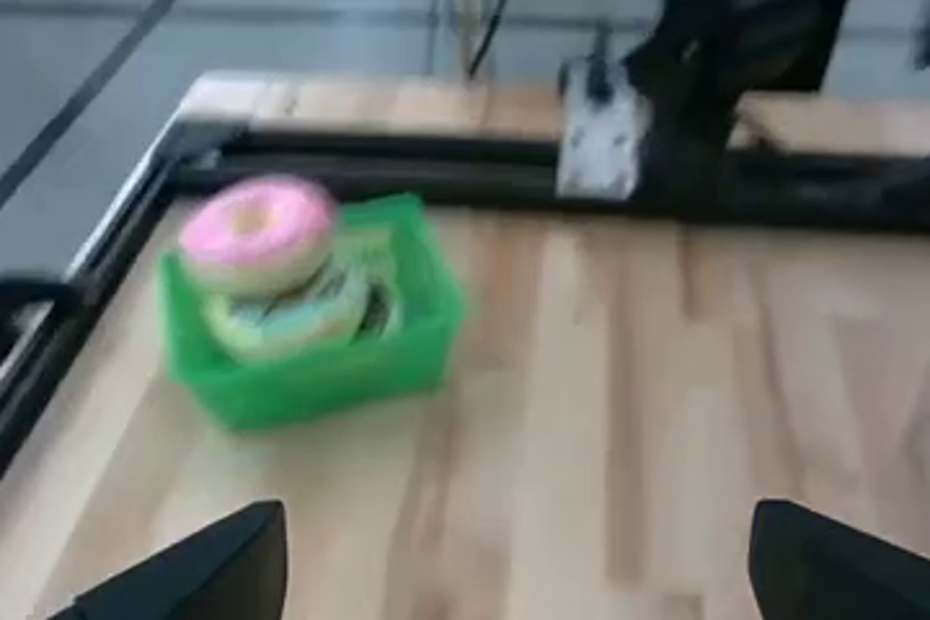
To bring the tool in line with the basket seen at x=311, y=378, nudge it left.
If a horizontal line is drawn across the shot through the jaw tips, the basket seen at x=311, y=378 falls above it.
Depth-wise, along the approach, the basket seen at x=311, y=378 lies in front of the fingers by 317 millimetres.
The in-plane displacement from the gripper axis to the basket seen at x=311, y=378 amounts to 82 millimetres left and 91 millimetres down.
